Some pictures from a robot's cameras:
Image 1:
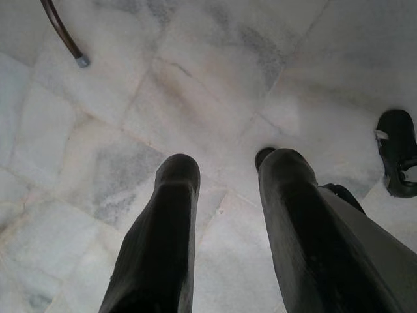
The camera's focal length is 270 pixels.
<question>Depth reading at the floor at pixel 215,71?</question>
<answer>~0.560m</answer>
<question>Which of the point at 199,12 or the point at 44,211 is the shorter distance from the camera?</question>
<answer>The point at 199,12</answer>
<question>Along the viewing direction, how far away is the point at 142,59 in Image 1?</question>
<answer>~0.576m</answer>
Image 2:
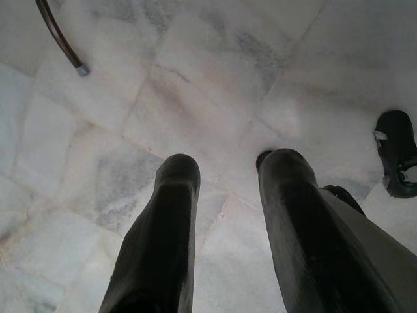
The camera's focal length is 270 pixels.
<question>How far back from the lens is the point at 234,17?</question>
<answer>~0.540m</answer>
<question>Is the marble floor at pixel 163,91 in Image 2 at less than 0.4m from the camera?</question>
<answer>No</answer>
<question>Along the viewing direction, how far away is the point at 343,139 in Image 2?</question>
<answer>~0.544m</answer>
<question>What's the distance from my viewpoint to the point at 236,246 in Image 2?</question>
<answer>~0.614m</answer>
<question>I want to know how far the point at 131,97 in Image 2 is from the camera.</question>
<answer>~0.598m</answer>
